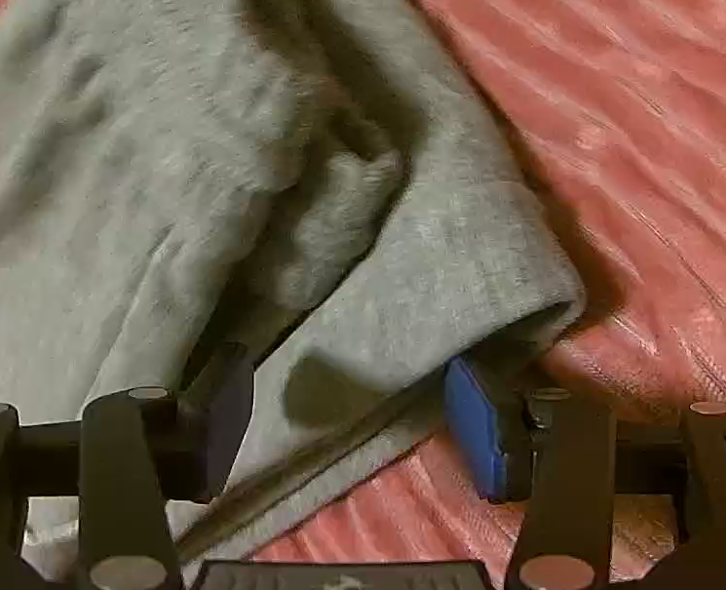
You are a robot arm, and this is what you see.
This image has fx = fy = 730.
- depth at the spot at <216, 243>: 16.4 cm
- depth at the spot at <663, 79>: 15.2 cm
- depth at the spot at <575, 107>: 16.6 cm
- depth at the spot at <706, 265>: 14.1 cm
